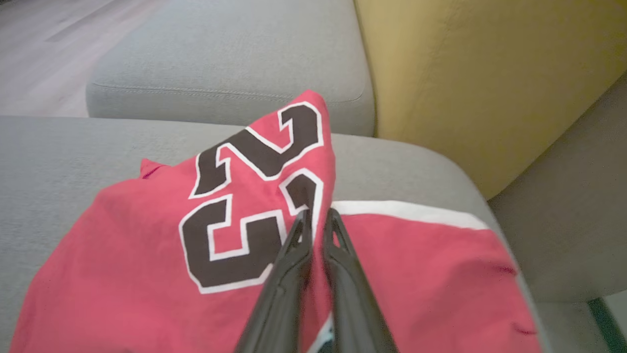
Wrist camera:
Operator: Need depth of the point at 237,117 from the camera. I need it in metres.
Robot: 0.441 metres
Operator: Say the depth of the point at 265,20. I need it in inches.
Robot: 23.5 inches
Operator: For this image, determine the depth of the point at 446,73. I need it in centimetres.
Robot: 34.8 centimetres
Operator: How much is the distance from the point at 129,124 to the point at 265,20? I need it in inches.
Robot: 16.7 inches
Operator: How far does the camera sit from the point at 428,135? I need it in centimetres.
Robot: 41.3 centimetres
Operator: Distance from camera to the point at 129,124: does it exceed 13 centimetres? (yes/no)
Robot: Yes
